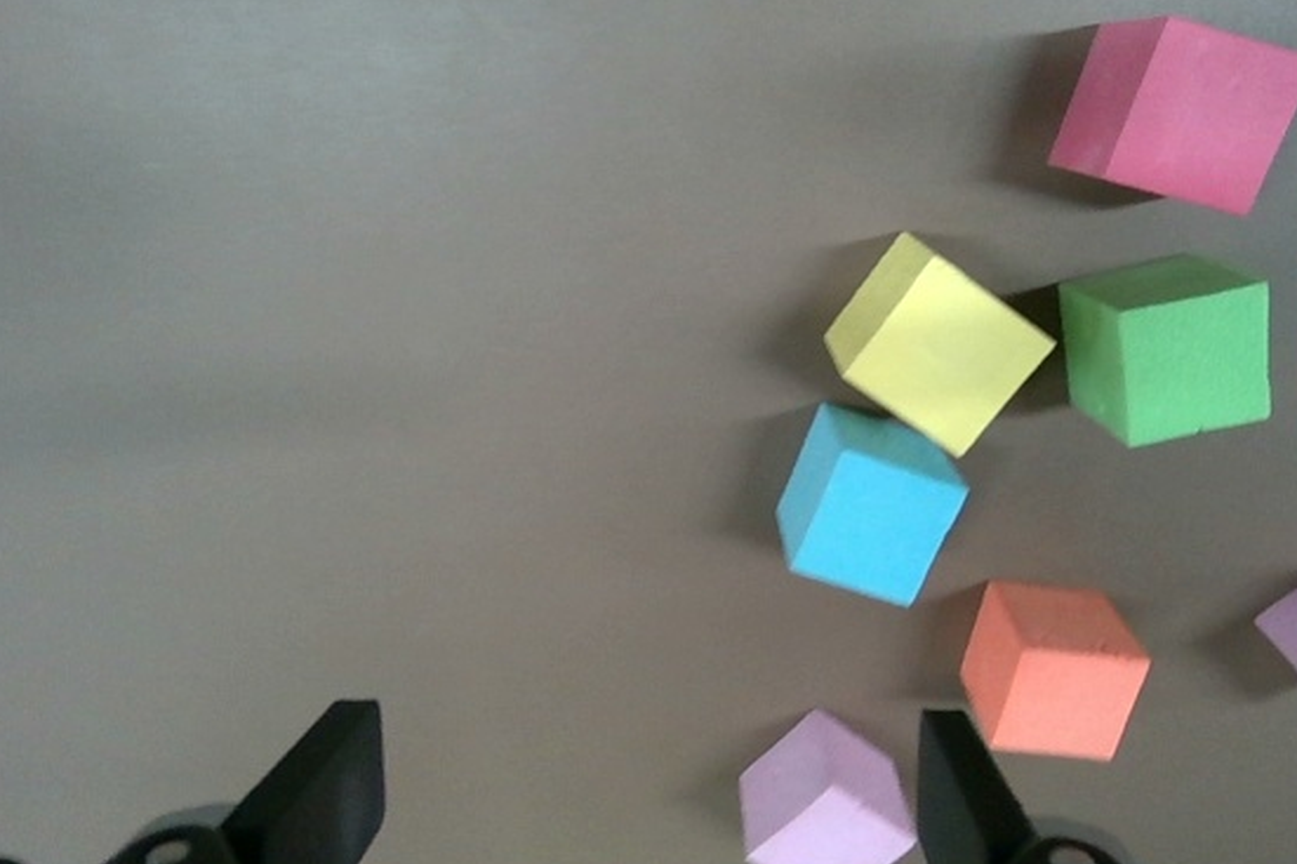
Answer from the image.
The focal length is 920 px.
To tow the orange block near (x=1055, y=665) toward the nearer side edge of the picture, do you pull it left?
no

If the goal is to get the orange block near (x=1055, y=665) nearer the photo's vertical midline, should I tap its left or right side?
right

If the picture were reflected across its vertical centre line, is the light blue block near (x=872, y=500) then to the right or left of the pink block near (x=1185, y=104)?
right

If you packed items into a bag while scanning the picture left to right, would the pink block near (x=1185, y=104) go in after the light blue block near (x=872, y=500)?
yes

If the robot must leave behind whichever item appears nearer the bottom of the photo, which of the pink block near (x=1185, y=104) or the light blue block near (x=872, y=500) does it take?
the pink block

